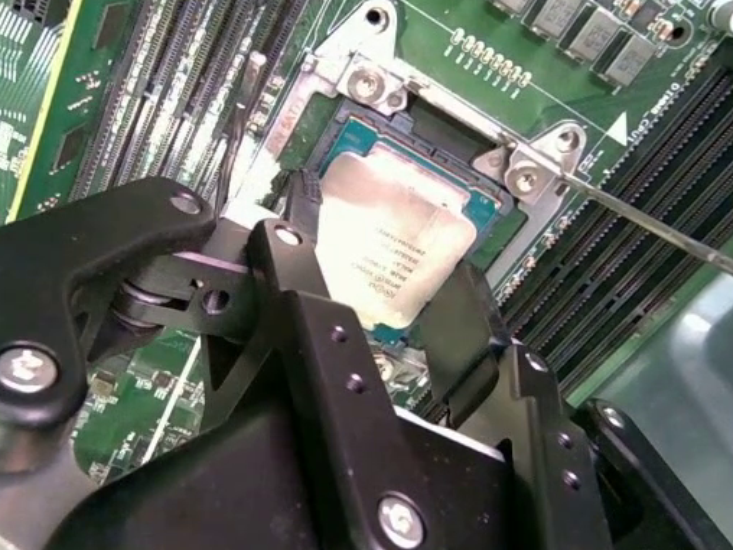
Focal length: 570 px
Prompt: Locate the cpu and estimate the distance from the camera (millimeters).
Response: (388, 254), 153 millimetres

